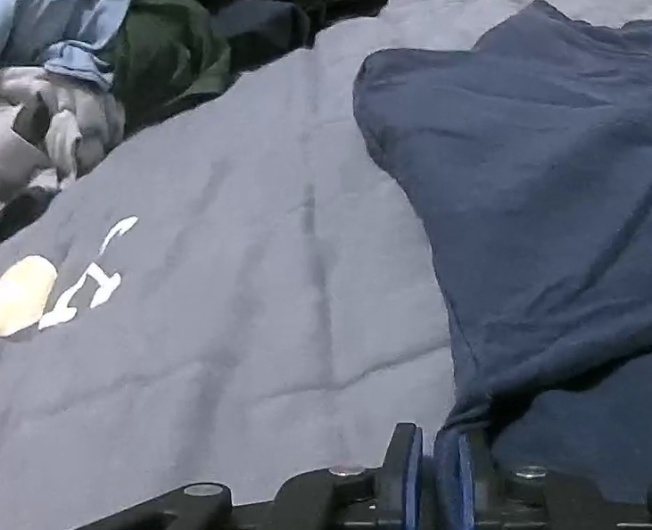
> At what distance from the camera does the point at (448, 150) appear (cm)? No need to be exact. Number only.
25
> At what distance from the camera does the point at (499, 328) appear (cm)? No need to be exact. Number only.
18
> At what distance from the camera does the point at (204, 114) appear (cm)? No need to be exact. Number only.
46
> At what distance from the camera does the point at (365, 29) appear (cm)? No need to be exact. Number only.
51
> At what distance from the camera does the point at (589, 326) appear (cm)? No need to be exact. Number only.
17
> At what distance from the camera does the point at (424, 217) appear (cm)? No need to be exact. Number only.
23
